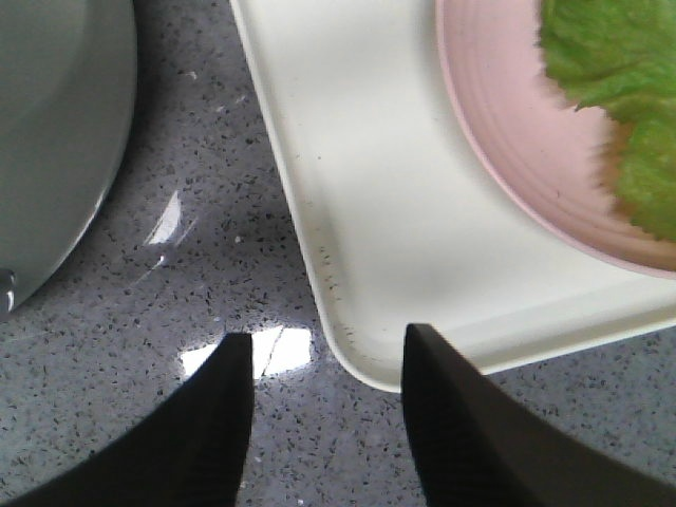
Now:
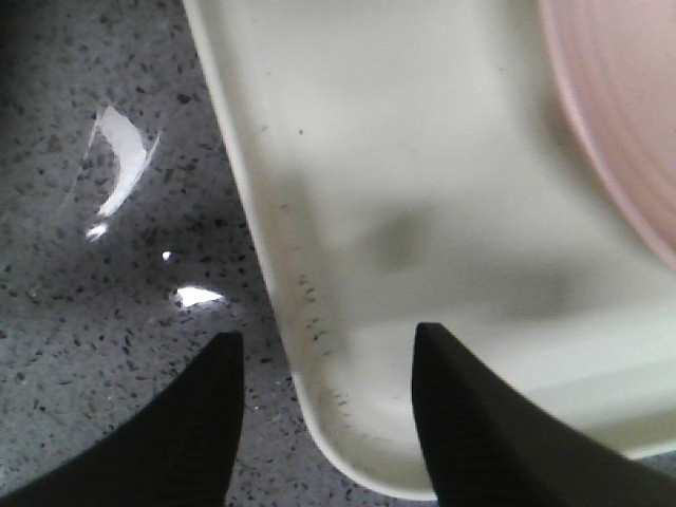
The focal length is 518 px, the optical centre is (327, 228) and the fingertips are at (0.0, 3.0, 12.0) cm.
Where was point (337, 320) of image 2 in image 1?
[344, 279]
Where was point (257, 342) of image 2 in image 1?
[292, 295]
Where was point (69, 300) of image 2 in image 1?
[172, 268]
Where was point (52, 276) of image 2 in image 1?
[163, 252]
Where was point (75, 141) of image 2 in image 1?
[183, 167]
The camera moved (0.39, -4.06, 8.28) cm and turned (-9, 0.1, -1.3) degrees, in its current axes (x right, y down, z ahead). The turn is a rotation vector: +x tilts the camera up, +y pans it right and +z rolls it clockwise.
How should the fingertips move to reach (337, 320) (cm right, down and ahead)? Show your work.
Match in image 1: (344, 279)
Lens distortion: small
With the camera's turn undone = (344, 279) rotated by (9, -0.1, 1.3) degrees = (343, 198)
Shift in y = 198 − 320 = -122 px
Pixels from centre = 198 − 228 = -30 px
Depth = (focal length × move down − pixels from centre × move ahead) / shift = (518 × (-4.06) − (-30) × 8.28) / (-122) = (-2103.08 − (-248.4)) / (-122) = -1854.68 / (-122) = 15.2 cm
Right of the camera = (x − centre x) × depth / focal length = (337 − 327) × 15.2 / 518 = 0.3 cm
Down from the camera = (y − centre y) × depth / focal length = (320 − 228) × 15.2 / 518 = 2.7 cm
From the fingertips = (right, down, depth) − fingertips = (0.3, 2.7, 15.2) − (0.0, 3.0, 12.0) = (0.3, -0.3, 3.2) cm
Would closing now pinch that exact spot? no
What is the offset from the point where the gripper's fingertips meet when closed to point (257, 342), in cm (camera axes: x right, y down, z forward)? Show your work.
Match in image 1: (292, 295)
Lens distortion: small
With the camera's turn undone = (292, 295) rotated by (9, -0.1, 1.3) degrees = (291, 212)
Shift in y = 212 − 342 = -130 px
Pixels from centre = 212 − 228 = -16 px
Depth = (focal length × move down − pixels from centre × move ahead) / shift = (518 × (-4.06) − (-16) × 8.28) / (-130) = (-2103.08 − (-132.48)) / (-130) = -1970.6 / (-130) = 15.2 cm
Right of the camera = (x − centre x) × depth / focal length = (257 − 327) × 15.2 / 518 = -2.1 cm
Down from the camera = (y − centre y) × depth / focal length = (342 − 228) × 15.2 / 518 = 3.3 cm
From the fingertips = (right, down, depth) − fingertips = (-2.1, 3.3, 15.2) − (0.0, 3.0, 12.0) = (-2.1, 0.3, 3.2) cm
Would closing now pinch that exact spot? no
